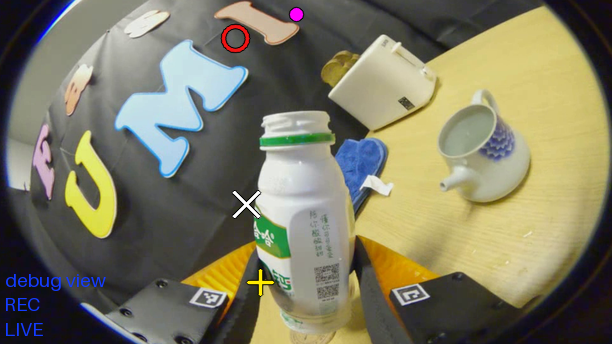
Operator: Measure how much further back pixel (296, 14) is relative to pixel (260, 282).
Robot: 36.9 cm.
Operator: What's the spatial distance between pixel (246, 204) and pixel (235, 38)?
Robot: 56.0 cm.
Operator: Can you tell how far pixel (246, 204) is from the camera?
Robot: 49.2 cm.
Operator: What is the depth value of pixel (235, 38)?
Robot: 46.9 cm.
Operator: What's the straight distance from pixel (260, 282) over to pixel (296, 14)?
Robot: 74.7 cm.
